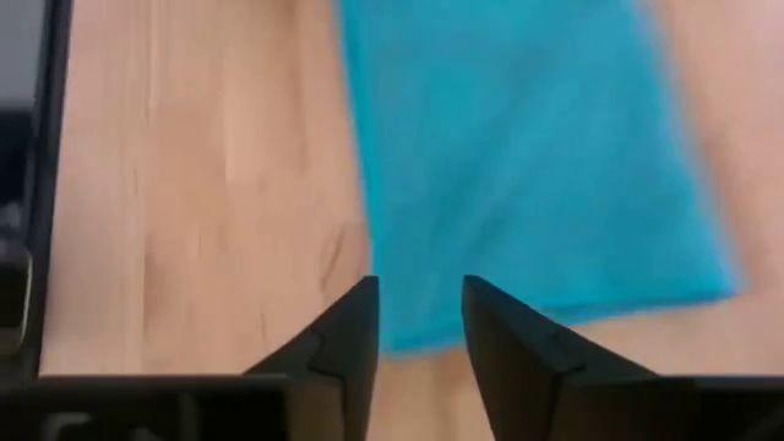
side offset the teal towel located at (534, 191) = right by 5 cm
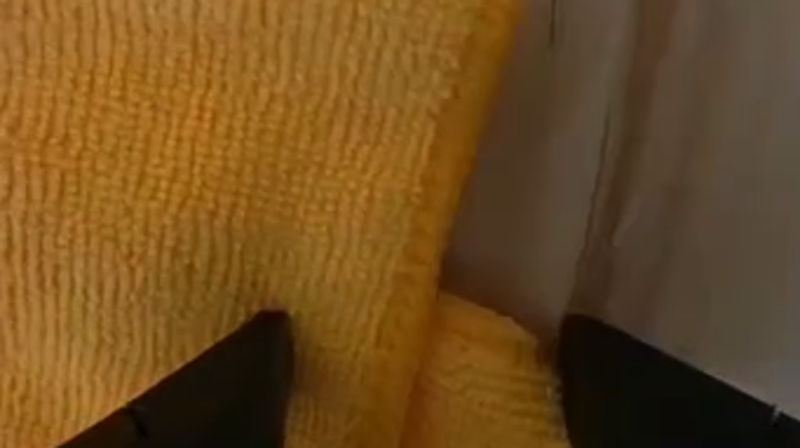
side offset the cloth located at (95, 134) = left by 5 cm
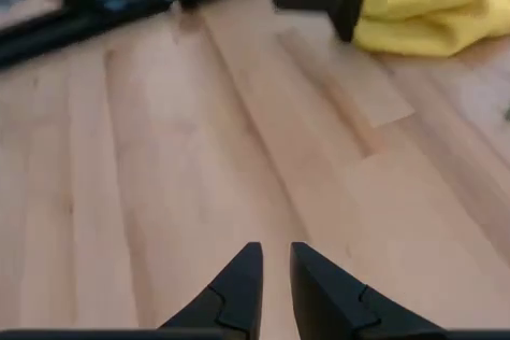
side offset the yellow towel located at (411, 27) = right by 15 cm
